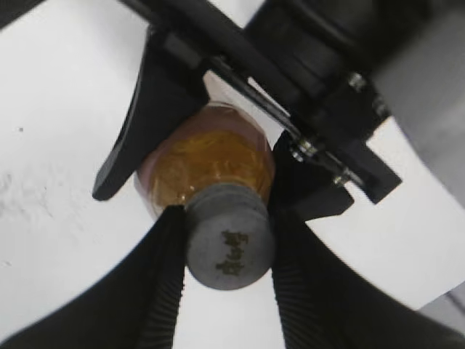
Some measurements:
Measured at the fingertips, my distance to the grey cap @ column 230, row 246 is 0.018 meters.
